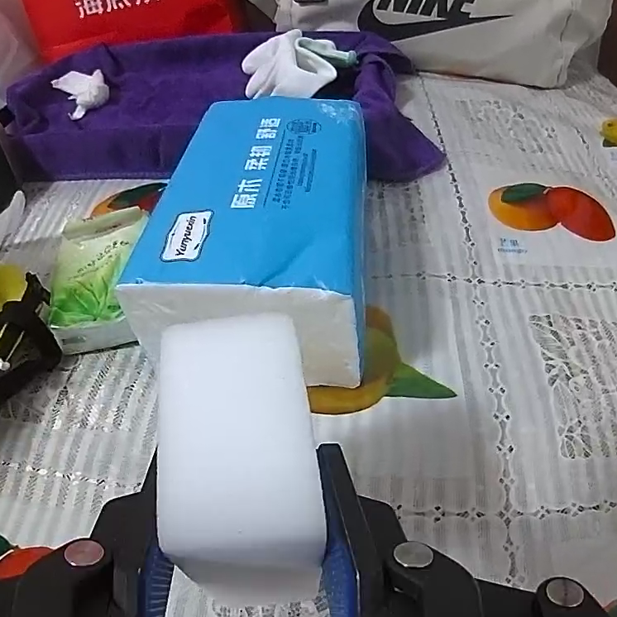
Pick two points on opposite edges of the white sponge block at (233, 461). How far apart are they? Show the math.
Actual size ~ 2.8 cm
Opposite edges: (157, 468), (315, 454)
Apparent size = sqrt((315 - 157)**2 + (468 - 454)**2) = 159 px
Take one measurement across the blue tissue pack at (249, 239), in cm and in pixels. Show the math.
Actual size ~ 8.5 cm
Opposite edges: (142, 236), (363, 243)
Apparent size = sqrt((363 - 142)**2 + (243 - 236)**2) = 221 px
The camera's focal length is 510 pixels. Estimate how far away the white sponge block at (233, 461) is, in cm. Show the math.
Depth = focal length * actual size / apparent size = 510 * 2.8 / 159 = 9.0 cm
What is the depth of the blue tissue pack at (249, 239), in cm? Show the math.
Depth = focal length * actual size / apparent size = 510 * 8.5 / 221 = 19.6 cm
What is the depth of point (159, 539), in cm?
8.2
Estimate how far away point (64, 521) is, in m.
0.178
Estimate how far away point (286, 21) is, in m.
0.427
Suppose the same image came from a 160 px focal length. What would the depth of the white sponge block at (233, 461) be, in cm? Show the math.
Depth = focal length * actual size / apparent size = 160 * 2.8 / 159 = 2.8 cm
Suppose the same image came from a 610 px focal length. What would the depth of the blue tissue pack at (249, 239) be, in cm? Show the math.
Depth = focal length * actual size / apparent size = 610 * 8.5 / 221 = 23.5 cm
